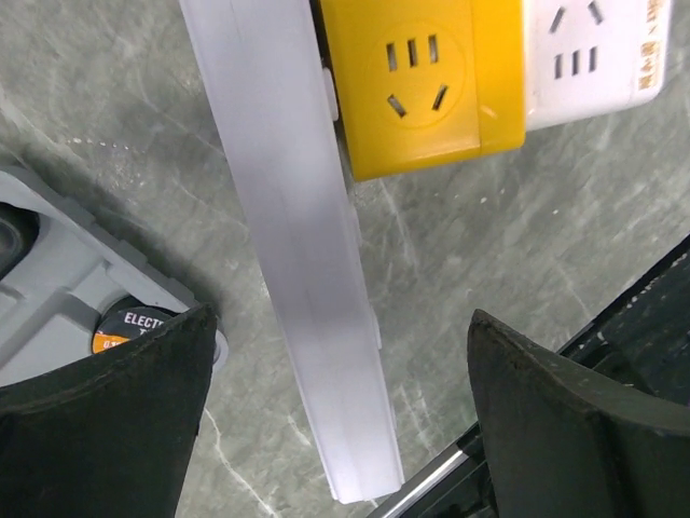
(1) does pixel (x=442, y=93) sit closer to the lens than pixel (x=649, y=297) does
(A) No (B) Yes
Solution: B
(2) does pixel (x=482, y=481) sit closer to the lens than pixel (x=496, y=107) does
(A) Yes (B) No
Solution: B
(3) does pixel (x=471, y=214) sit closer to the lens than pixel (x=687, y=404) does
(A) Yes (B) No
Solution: A
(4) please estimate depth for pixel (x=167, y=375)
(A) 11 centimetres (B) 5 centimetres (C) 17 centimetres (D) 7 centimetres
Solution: A
